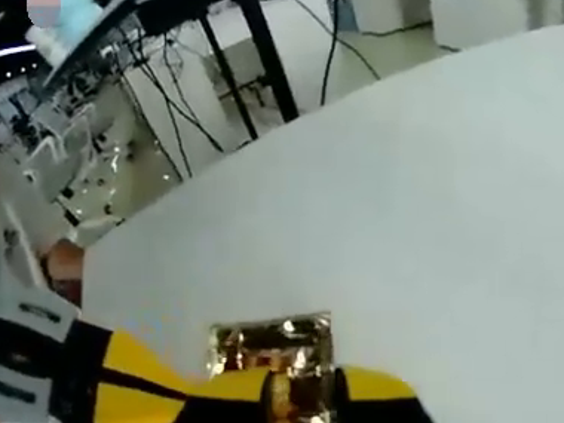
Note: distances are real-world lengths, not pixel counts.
From pixel (x=417, y=82), how far is pixel (x=462, y=201)? A rough figure will do. Tell me briefly. Answer: They're about 19 centimeters apart.
Pixel (x=125, y=226) from pixel (x=146, y=181), distance? A rough figure will do. Tell me briefly. Answer: Roughly 202 centimeters.
Can you tell how far pixel (x=462, y=201) is from the camera? A rough figure will do. Tell me briefly. Answer: 16 centimeters.
Depth of pixel (x=146, y=181) from the viewer? A rough figure will do. Tell me briefly. Answer: The depth is 209 centimeters.
Estimate the true distance between pixel (x=297, y=30) and pixel (x=261, y=186). A rough figure will do. Tell me briefly. Answer: Roughly 172 centimeters.
is pixel (x=297, y=30) nearer to camera compared to pixel (x=117, y=414) Answer: no
